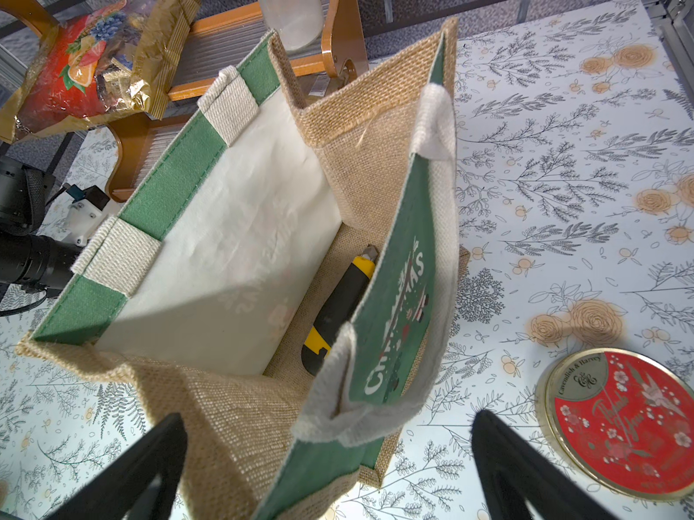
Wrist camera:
From the camera's view, compared with the burlap pouch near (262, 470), is the round red tin near (623, 417) right or left?
1: left 2: right
2

Would getting the round red tin near (623, 417) to the burlap pouch involve moving it closer to the camera or farther from the camera?
1: closer 2: farther
1

